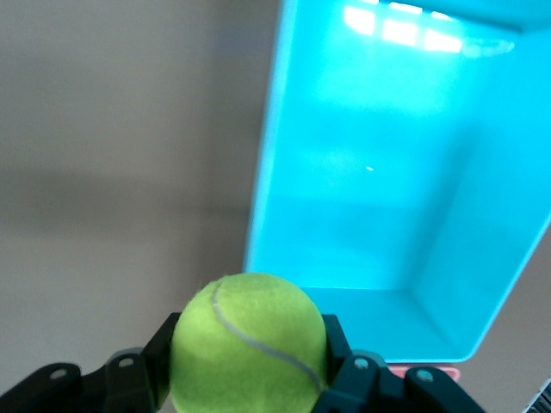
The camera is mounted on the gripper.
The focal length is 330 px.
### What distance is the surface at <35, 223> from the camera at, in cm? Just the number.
31.2

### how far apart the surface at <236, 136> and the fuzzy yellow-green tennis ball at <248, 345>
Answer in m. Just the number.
0.219

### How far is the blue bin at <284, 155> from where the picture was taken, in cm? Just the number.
32.0

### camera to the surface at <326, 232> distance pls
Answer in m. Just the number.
0.367

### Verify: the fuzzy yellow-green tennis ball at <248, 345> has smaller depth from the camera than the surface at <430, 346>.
Yes

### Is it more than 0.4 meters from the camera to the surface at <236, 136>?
No

